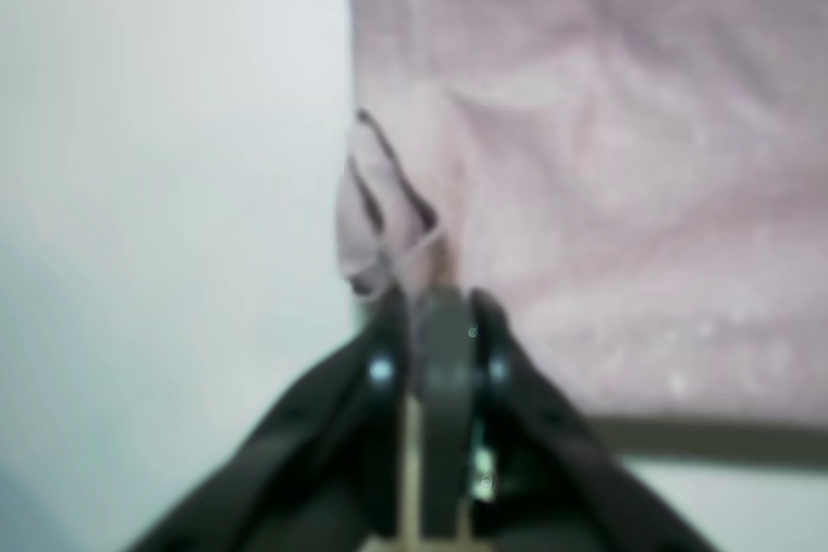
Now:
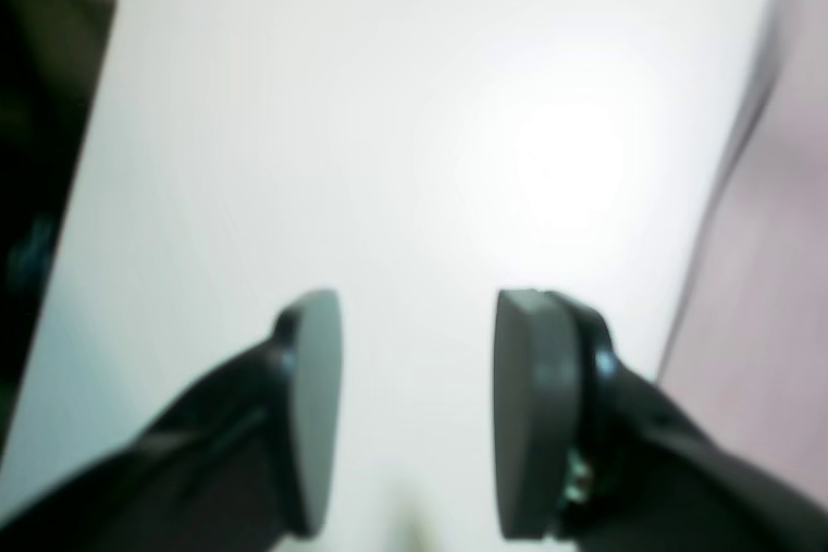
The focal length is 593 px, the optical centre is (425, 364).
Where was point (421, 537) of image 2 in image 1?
[159, 154]
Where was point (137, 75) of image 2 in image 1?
out of view
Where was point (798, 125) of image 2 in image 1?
out of view
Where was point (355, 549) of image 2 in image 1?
[76, 199]
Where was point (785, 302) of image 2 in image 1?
out of view
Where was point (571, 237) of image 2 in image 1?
out of view
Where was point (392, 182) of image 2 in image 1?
out of view
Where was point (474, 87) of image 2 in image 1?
out of view
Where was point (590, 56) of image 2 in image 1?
out of view
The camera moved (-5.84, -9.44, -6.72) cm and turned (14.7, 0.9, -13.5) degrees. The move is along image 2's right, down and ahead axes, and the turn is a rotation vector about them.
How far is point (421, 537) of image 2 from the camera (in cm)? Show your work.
Match in image 1: (159, 154)
Lens distortion: small
With the camera's turn undone = (159, 154) rotated by (-14.7, -0.9, 13.5) degrees = (202, 259)
Disparity in y = 259 - 537 = -278 px
Pixels from centre = 259 - 364 = -105 px
Depth = (focal length · move down - pixels from centre · move ahead) / disparity = (593 · (-9.44) - (-105) · (-6.72)) / (-278) = (-5597.92 - 705.6) / (-278) = -6303.52 / (-278) = 22.7 cm
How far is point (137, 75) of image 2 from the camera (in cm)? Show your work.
Match in image 1: out of view, so can't triangulate
Depth ≈ 25.8 cm
